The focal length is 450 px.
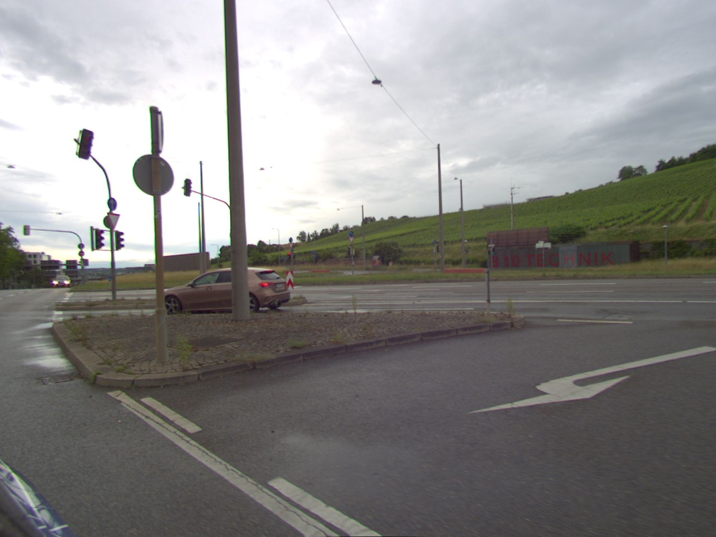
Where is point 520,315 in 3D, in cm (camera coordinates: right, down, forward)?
(363, 102, 979)

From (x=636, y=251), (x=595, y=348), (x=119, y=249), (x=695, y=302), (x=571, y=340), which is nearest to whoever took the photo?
(x=595, y=348)

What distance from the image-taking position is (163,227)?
6.65 metres

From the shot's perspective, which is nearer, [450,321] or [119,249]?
[450,321]

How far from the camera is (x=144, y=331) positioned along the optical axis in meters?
9.71

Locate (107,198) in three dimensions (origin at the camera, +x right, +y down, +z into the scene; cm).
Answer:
(-1094, -297, 1999)

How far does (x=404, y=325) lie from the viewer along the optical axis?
9.00 metres

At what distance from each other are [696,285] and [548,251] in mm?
42354

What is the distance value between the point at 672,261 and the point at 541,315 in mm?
43492

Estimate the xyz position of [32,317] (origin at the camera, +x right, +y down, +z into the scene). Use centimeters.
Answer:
(-1086, 159, 1541)

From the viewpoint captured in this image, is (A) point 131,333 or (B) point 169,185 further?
(A) point 131,333

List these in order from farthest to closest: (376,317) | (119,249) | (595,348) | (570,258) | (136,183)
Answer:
(570,258), (119,249), (376,317), (595,348), (136,183)

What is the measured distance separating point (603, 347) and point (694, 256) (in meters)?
52.2

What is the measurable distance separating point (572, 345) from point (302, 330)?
4.83m

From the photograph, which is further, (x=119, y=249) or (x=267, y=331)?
(x=119, y=249)

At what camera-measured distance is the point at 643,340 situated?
7229mm

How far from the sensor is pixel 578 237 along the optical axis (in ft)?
197

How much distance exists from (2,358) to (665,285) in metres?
19.4

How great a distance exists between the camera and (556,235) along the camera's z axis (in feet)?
200

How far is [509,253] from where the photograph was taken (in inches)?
2349

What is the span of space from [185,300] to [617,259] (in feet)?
164

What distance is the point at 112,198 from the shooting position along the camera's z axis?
67.3ft

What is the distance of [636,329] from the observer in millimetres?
8239
